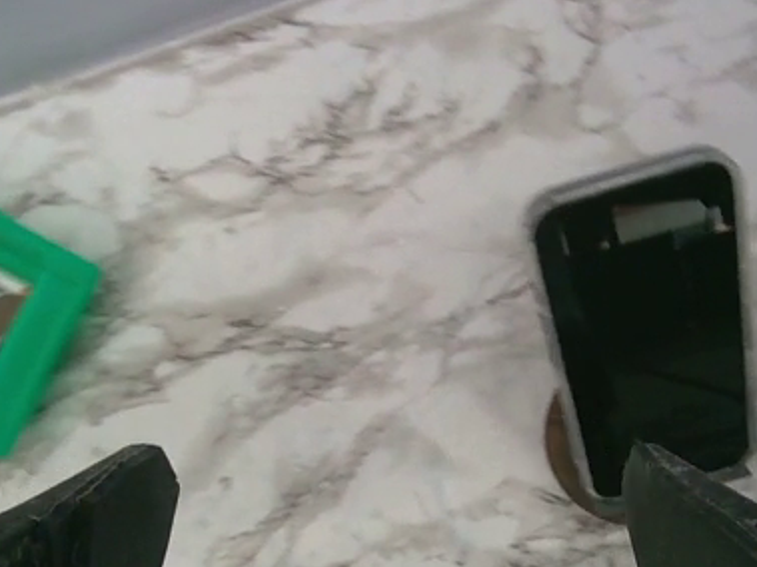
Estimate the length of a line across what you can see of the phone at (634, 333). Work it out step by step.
Real span ≈ 7.2 cm
Opposite edges: (552, 348), (743, 314)
Apparent span = √((743 - 552)² + (348 - 314)²) = 194 px
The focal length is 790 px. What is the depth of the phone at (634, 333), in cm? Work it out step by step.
Distance from the camera = focal length × real span / apparent span = 790 × 7.2 / 194 = 29.3 cm
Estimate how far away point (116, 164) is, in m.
0.50
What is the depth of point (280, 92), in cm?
49.3
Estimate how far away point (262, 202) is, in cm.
47.5
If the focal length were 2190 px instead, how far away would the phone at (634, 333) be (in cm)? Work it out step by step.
Distance from the camera = focal length × real span / apparent span = 2190 × 7.2 / 194 = 81.3 cm
